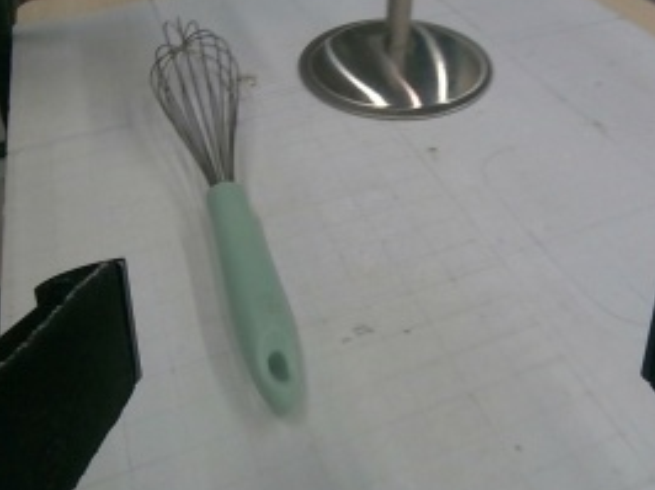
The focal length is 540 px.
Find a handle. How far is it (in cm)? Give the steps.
Pixel: (262, 313)
Edge pixels: (231, 303), (281, 290)
Span in the image = sqrt((281 - 231)^2 + (303 - 290)^2) = 52 px
Physical span ≈ 2.3 cm
Distance = focal length * physical span / span in the image = 540 * 2.3 / 52 = 23.9 cm
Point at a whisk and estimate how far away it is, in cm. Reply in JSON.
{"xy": [195, 65], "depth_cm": 42.0}
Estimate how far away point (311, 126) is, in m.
0.363
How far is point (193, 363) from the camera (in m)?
0.243
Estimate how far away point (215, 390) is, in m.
0.233
